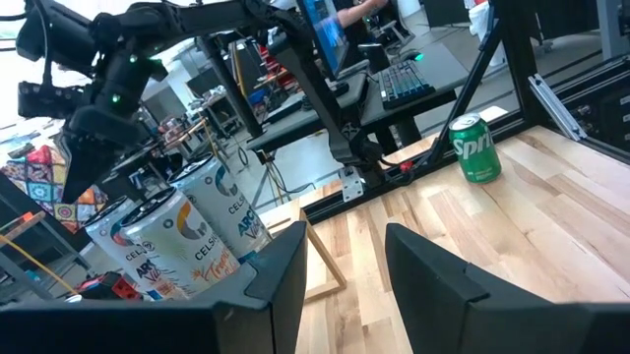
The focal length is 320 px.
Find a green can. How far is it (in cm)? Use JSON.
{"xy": [471, 138], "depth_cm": 55.5}
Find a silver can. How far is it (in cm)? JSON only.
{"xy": [164, 225], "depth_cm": 26.1}
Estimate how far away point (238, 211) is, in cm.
33.4
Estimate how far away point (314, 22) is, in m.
1.031
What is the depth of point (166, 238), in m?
0.263
